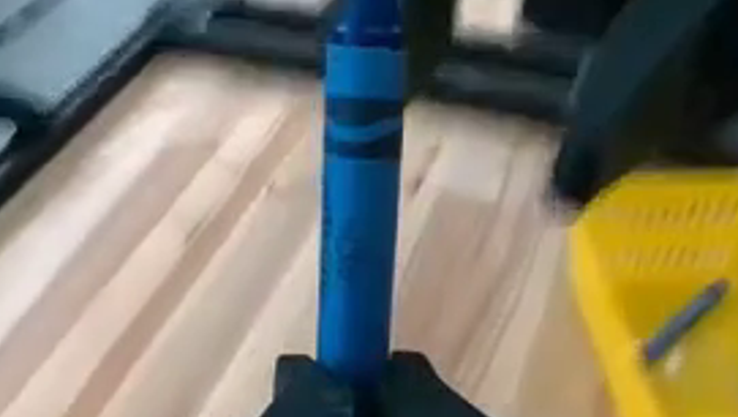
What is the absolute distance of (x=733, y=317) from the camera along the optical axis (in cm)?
46.5

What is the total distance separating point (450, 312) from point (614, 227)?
3.70 inches

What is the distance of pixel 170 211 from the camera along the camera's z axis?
1.726 ft

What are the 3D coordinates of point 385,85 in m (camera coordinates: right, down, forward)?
(0.001, -0.012, 0.091)

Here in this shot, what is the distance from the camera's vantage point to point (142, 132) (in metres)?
0.590

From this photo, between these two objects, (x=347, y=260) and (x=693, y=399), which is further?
(x=693, y=399)

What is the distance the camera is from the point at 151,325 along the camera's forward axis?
454mm

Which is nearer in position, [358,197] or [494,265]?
[358,197]

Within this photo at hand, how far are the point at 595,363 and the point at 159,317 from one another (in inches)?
8.77

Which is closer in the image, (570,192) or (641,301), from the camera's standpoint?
(570,192)

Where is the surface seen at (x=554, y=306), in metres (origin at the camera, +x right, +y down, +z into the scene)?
(0.096, 0.052, 0.473)

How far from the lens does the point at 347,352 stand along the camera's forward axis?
0.097 m

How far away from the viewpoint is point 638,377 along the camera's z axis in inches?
14.33

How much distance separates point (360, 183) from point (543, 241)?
1.415 feet

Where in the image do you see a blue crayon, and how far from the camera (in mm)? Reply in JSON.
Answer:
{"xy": [352, 159], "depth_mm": 92}

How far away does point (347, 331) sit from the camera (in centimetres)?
9.6

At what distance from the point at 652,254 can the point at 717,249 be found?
0.033 meters

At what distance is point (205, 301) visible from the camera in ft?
1.540
